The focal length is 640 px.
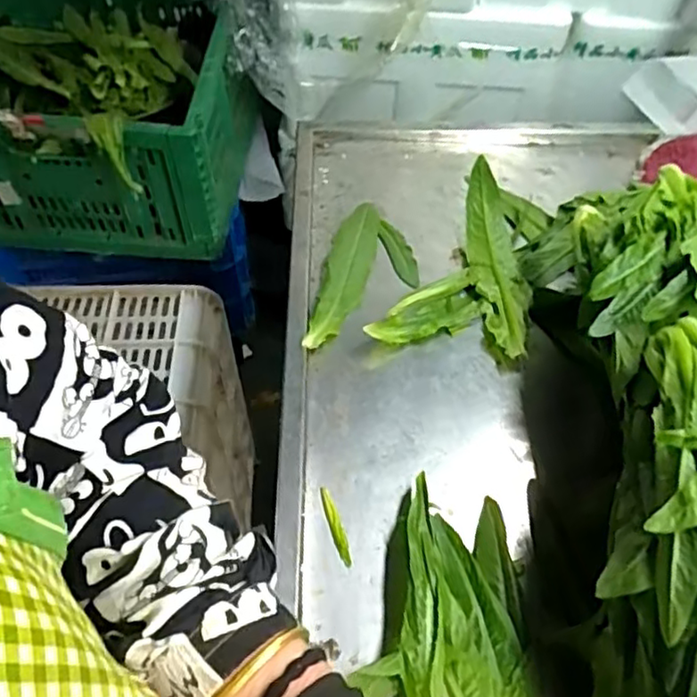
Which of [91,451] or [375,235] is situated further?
[375,235]

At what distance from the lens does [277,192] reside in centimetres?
109.5

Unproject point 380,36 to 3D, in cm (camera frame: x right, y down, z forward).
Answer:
(4.6, -45.2, 93.3)

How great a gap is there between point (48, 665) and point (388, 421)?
0.406 m

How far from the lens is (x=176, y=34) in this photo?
3.684 feet

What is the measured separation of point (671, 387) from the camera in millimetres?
393

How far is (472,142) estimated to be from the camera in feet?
2.582

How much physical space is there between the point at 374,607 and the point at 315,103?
81.6 centimetres

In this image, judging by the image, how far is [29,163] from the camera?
840mm

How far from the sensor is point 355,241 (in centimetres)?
67.7

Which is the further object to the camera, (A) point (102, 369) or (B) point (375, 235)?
(B) point (375, 235)

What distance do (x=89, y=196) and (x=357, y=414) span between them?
54.2 cm

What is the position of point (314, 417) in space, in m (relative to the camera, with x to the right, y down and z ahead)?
(-0.030, 0.060, 0.561)

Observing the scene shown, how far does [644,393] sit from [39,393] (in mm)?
373

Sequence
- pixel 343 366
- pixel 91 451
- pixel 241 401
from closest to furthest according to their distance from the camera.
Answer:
pixel 91 451, pixel 343 366, pixel 241 401

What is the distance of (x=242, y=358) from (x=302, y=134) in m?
0.826

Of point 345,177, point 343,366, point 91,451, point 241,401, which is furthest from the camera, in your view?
point 241,401

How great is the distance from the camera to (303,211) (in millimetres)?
692

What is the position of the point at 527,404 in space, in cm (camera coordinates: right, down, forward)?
(16.1, 5.0, 58.3)

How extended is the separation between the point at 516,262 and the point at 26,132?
0.602 m

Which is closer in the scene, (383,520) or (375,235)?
(383,520)

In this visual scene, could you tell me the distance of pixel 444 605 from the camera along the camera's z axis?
455 millimetres

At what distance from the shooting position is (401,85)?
1021 mm
